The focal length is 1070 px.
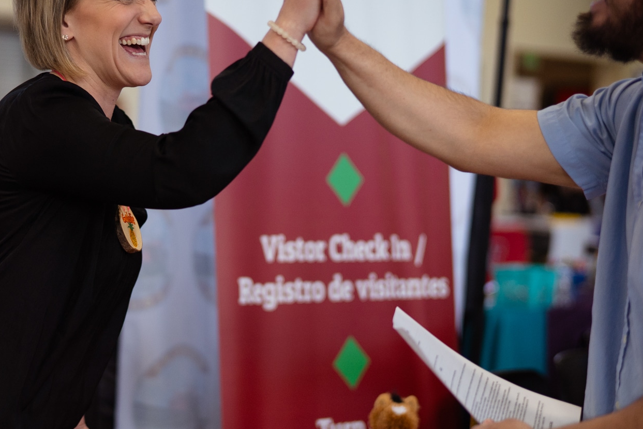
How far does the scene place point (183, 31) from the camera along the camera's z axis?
2820mm

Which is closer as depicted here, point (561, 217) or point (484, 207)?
point (484, 207)

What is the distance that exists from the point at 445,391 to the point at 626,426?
2178mm

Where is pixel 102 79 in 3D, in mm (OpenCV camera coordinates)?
(-340, -210, 1640)

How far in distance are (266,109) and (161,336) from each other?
1.49 m

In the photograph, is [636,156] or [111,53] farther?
[111,53]

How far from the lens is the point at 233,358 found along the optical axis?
280 cm

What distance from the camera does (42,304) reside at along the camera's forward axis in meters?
1.48

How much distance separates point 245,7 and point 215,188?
1.50 m

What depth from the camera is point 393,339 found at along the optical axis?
10.4 feet

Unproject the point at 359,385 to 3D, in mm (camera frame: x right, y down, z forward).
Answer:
(105, 488, 3092)

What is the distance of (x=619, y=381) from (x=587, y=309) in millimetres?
3434

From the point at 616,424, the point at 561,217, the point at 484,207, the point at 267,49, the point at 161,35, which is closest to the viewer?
the point at 616,424

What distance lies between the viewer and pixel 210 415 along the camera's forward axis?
292 cm

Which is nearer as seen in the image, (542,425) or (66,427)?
(542,425)

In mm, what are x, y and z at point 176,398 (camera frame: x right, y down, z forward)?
(-388, 491, 2834)

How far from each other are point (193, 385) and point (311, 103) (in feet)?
2.75

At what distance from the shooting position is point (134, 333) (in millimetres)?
2778

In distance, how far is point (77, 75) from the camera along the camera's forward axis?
5.30ft

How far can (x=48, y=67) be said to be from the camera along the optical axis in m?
1.63

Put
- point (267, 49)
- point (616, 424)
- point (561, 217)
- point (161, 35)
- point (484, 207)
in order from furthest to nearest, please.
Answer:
point (561, 217)
point (484, 207)
point (161, 35)
point (267, 49)
point (616, 424)

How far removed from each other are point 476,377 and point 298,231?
1.59 m

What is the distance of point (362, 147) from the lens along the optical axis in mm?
3097
